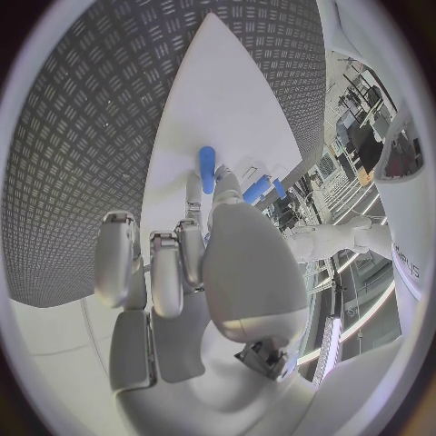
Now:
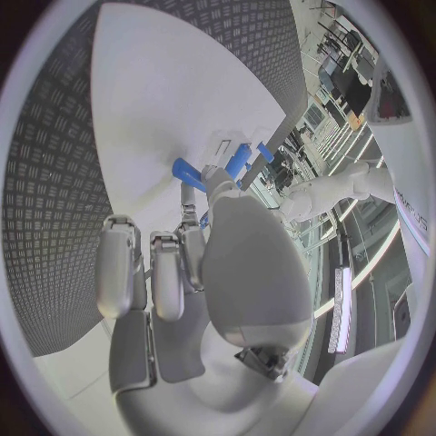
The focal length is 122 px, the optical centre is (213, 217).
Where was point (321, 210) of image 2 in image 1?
[321, 255]
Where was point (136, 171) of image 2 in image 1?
[177, 164]
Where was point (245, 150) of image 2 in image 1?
[266, 181]
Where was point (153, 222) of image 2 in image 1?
[170, 220]
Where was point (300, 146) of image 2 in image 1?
[309, 192]
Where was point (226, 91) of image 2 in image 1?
[263, 126]
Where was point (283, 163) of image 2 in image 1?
[290, 204]
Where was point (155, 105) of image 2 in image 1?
[213, 116]
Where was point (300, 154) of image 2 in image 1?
[307, 200]
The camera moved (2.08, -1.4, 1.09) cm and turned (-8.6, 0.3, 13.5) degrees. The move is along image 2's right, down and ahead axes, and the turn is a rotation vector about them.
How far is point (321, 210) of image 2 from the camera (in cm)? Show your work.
In image 1: (321, 255)
Lens distortion: too large to triangulate
Depth by eye ≈ 32.6 cm
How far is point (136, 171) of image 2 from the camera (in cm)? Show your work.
In image 1: (177, 164)
Lens distortion: too large to triangulate
Depth by eye ≈ 8.7 cm
